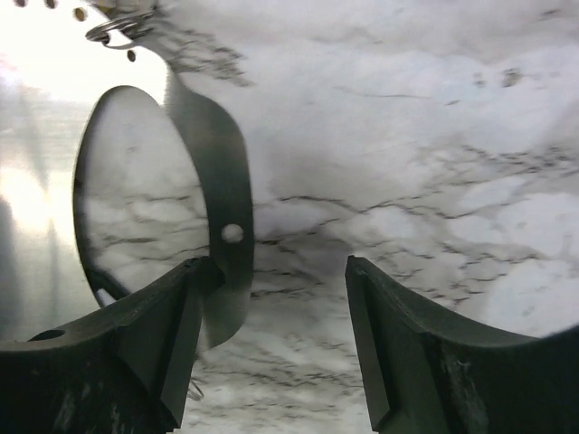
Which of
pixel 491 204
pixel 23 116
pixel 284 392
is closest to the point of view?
pixel 23 116

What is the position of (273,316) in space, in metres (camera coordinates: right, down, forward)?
(-0.009, 0.044, 0.163)

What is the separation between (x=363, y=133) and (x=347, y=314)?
0.270 ft

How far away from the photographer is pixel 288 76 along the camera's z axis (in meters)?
0.13

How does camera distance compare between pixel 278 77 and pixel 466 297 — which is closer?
pixel 278 77

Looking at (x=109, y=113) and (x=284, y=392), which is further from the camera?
(x=284, y=392)

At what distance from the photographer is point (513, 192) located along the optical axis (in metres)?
0.15

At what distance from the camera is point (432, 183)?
0.489 ft

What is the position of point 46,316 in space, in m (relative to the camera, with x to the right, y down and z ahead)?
(-0.108, 0.042, 0.154)

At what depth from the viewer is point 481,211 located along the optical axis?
15.4 cm

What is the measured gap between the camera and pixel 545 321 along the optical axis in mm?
175

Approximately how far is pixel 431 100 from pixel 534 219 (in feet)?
0.24

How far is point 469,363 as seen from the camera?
0.162 ft

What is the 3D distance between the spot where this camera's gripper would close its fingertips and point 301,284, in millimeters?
17

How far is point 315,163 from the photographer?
0.468ft

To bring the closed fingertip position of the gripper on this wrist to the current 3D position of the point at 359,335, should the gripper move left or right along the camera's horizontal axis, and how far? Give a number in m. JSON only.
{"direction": "right", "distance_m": 0.031}

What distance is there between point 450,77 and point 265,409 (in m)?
0.17

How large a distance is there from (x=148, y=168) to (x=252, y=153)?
41 mm

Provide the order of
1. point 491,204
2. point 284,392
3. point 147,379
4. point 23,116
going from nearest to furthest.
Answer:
point 147,379 → point 23,116 → point 491,204 → point 284,392

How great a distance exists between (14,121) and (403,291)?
14.9cm

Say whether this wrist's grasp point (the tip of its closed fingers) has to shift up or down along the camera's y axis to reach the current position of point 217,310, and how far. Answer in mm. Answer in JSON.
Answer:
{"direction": "down", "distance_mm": 21}

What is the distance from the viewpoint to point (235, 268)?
0.15 metres

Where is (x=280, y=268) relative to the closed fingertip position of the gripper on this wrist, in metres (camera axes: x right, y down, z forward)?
(0.001, 0.002, 0.007)

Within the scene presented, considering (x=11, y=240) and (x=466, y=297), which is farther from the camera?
(x=466, y=297)

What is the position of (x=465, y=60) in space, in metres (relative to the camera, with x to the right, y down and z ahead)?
(0.067, -0.061, 0.135)

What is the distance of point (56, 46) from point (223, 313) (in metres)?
0.12

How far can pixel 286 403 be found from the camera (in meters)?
0.18
